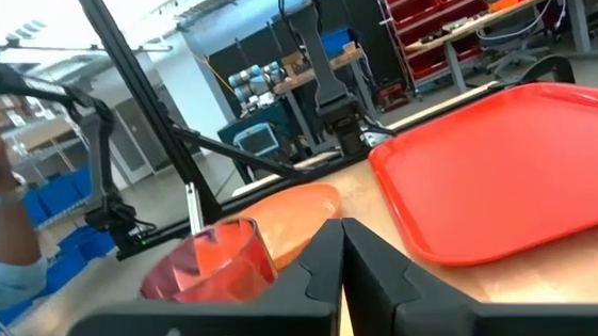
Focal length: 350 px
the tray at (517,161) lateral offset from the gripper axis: Right by 27 centimeters.
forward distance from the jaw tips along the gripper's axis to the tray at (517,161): 34 centimeters.
